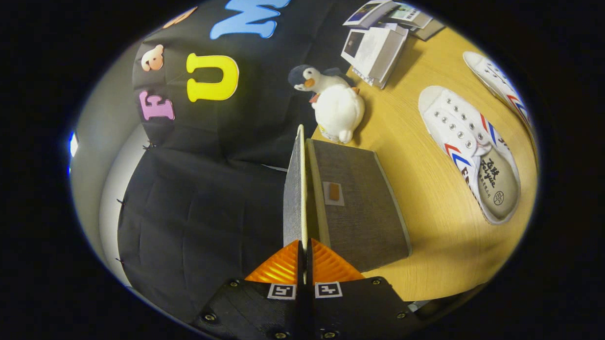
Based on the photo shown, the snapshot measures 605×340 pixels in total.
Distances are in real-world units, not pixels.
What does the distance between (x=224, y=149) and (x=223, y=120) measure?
11.02 inches

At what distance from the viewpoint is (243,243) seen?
2.594 feet

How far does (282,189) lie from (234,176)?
13.52 inches

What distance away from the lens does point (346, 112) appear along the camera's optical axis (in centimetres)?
36.8

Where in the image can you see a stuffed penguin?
[332,102]

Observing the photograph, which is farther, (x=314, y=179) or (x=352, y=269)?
(x=314, y=179)

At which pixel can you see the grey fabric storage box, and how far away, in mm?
(361, 205), 225 mm

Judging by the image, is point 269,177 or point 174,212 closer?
point 174,212

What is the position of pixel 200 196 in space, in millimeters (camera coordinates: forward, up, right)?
(860, -187, -645)

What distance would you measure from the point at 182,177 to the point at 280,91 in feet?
2.899

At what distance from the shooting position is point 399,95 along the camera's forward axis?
0.922 feet

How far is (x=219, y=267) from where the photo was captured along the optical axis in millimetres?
650

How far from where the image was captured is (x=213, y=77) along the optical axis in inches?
22.51

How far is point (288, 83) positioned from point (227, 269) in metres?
1.155

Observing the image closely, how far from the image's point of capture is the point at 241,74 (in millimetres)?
582

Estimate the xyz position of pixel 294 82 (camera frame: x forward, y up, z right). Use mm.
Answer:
(439, 317, -25)

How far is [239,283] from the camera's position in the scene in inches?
2.38

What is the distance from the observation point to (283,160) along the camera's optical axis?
1.134 metres

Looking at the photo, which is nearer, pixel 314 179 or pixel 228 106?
pixel 314 179

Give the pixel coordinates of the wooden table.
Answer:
(442, 239)
